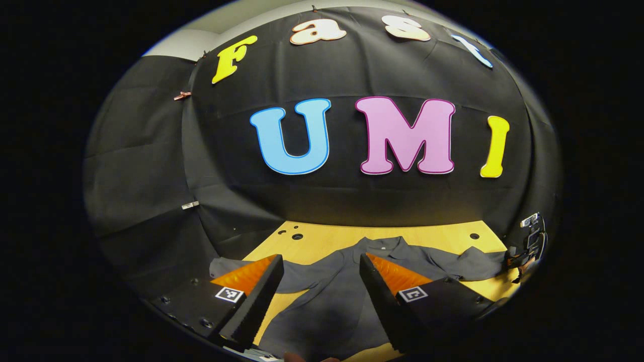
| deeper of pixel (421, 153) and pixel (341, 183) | Pixel (341, 183). |
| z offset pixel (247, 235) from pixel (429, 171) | 14.1 inches. |
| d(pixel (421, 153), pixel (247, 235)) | 38.9 inches. |
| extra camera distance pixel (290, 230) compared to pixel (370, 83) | 13.4 inches. |
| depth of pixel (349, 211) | 27.1 inches. |
